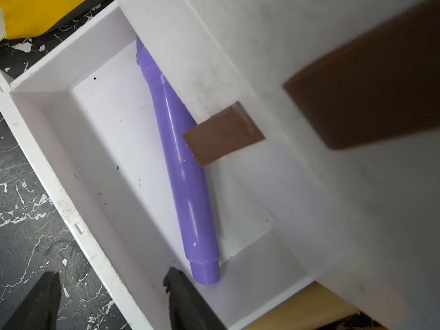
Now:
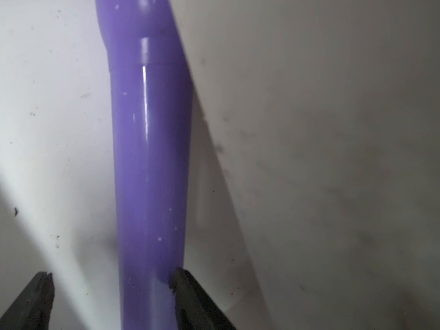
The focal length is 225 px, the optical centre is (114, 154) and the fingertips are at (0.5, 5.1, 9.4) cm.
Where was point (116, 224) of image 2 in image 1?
[165, 163]
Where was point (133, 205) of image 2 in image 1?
[171, 152]
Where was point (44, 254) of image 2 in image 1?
[134, 190]
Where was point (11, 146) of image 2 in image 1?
[113, 136]
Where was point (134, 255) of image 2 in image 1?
[176, 174]
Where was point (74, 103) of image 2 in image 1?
[138, 112]
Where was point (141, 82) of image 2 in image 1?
[163, 93]
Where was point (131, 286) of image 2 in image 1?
[177, 191]
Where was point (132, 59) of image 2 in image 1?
[155, 85]
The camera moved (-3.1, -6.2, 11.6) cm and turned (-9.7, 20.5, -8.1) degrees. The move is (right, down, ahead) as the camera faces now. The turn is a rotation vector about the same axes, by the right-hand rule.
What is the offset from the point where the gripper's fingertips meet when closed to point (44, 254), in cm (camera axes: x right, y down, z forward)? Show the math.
In image 1: (134, 190)
Lens distortion: small
Without the rotation = (134, 190) rotated by (9.7, -20.5, 8.1) degrees = (50, 149)
Disparity in y = 149 - 254 = -105 px
Pixels from centre = 149 - 154 = -5 px
Depth = (focal length * move down - pixels from centre * move ahead) / disparity = (225 * (-6.2) - (-5) * 11.6) / (-105) = (-1395 - (-58)) / (-105) = -1337 / (-105) = 12.7 cm
Right of the camera ≈ -4.0 cm
Down from the camera ≈ 5.3 cm
Offset = (right, down, depth) - fingertips = (-4.0, 5.3, 12.7) - (0.5, 5.1, 9.4) = (-4.5, 0.2, 3.3) cm
Between the fingers? no
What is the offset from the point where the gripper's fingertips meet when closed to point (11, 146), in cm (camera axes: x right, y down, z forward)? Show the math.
In image 1: (113, 136)
Lens distortion: small
Without the rotation = (113, 136) rotated by (9.7, -20.5, 8.1) degrees = (33, 88)
Disparity in y = 88 - 146 = -58 px
Pixels from centre = 88 - 154 = -66 px
Depth = (focal length * move down - pixels from centre * move ahead) / disparity = (225 * (-6.2) - (-66) * 11.6) / (-58) = (-1395 - (-765.6)) / (-58) = -629.4 / (-58) = 10.9 cm
Right of the camera = (x - centre x) * depth / focal length = (11 - 114) * 10.9 / 225 = -5.0 cm
Down from the camera = (y - centre y) * depth / focal length = (146 - 154) * 10.9 / 225 = -0.4 cm
Offset = (right, down, depth) - fingertips = (-5.0, -0.4, 10.9) - (0.5, 5.1, 9.4) = (-5.5, -5.5, 1.5) cm
Between the fingers? no
